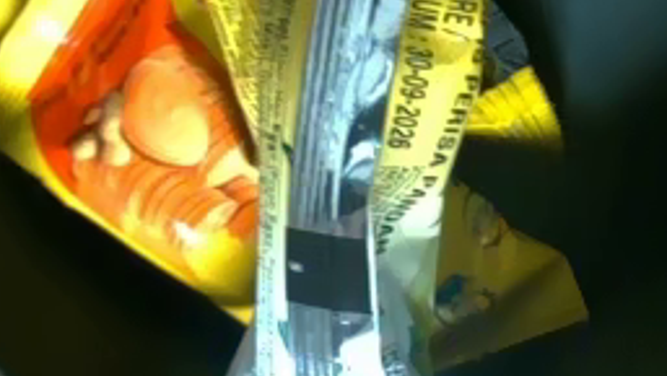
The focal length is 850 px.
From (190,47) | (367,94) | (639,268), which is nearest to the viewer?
(367,94)

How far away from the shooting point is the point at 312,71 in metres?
0.111

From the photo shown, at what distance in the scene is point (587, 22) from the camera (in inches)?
6.45

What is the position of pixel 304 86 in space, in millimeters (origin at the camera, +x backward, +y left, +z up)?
(-111, 4, 13)

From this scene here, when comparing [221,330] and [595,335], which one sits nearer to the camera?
[595,335]

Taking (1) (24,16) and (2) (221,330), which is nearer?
(1) (24,16)

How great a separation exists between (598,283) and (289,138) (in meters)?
0.088

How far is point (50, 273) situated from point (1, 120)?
0.036 m

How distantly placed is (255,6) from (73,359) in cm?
7.7

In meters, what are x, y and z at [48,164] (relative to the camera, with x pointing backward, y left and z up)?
(-0.163, 0.056, 0.005)

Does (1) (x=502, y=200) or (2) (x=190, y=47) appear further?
(1) (x=502, y=200)

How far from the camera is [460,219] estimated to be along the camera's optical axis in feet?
0.561

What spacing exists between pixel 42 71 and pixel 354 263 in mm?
87

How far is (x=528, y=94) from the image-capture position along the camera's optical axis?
0.515 ft

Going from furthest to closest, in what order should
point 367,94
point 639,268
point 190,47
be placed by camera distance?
point 639,268 > point 190,47 > point 367,94

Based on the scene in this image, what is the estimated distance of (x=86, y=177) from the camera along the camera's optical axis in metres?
0.160

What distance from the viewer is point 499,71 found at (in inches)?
5.99

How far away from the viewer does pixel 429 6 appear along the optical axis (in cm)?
11.2

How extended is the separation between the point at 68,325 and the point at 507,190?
0.305ft

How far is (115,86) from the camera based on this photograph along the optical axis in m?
0.151

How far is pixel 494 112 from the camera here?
0.162m

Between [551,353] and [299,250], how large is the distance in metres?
0.071

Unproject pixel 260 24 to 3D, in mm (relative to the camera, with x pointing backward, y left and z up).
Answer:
(-117, 10, 22)
